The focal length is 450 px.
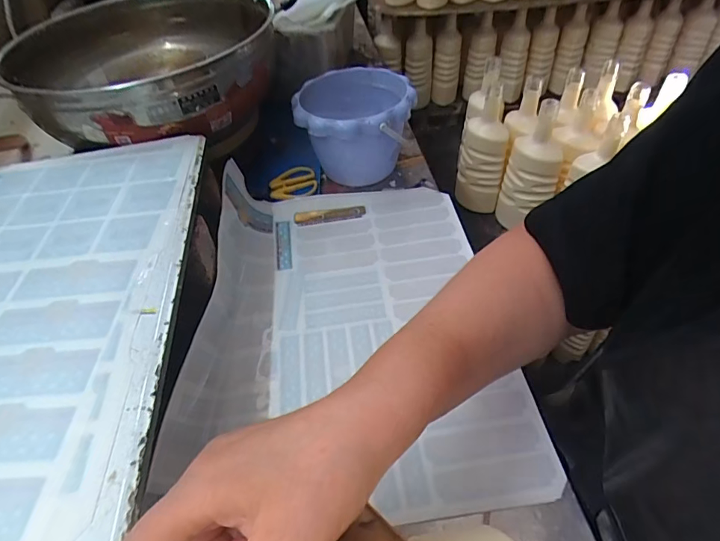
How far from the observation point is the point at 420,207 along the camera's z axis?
0.587m

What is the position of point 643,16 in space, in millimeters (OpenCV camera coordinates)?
(784, -703, 1242)

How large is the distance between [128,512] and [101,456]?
1.52 inches

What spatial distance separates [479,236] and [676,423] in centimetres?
73.1

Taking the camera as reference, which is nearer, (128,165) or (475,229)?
(128,165)

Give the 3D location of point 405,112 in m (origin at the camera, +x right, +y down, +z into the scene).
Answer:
(0.055, -0.191, 0.542)

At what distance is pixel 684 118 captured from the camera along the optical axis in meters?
0.258

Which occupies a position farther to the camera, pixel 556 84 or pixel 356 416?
pixel 556 84

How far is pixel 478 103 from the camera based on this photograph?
954mm

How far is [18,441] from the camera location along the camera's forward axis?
0.275 meters

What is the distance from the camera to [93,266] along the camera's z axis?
368 millimetres

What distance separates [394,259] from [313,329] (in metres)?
0.130

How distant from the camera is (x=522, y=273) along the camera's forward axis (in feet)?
0.981

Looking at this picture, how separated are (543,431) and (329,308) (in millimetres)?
234

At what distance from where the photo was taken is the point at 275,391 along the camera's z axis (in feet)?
1.389

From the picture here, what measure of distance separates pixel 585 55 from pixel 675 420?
1433 mm

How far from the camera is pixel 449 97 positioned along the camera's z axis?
4.645 feet

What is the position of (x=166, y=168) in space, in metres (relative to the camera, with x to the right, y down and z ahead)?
(-0.193, -0.101, 0.447)

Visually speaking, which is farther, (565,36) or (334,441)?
(565,36)

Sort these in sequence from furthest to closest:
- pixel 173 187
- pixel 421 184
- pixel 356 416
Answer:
pixel 421 184
pixel 173 187
pixel 356 416

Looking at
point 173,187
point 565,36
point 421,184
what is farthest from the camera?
point 565,36

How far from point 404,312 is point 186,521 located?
0.311 meters

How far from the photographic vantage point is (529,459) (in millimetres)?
363
